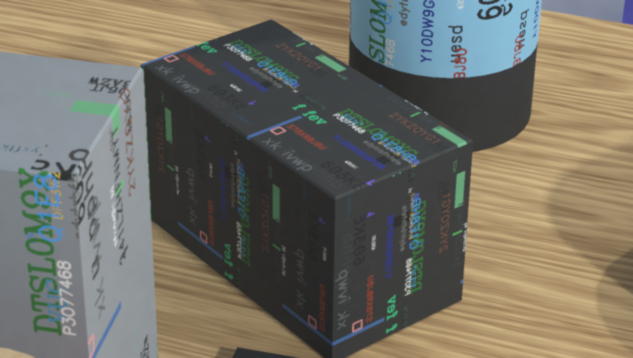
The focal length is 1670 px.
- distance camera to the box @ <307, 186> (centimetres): 60.7
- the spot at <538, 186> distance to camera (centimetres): 74.5
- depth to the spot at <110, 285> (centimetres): 48.4
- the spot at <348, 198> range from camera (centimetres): 60.0
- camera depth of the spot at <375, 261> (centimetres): 62.5
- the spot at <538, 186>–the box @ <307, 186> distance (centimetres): 17.1
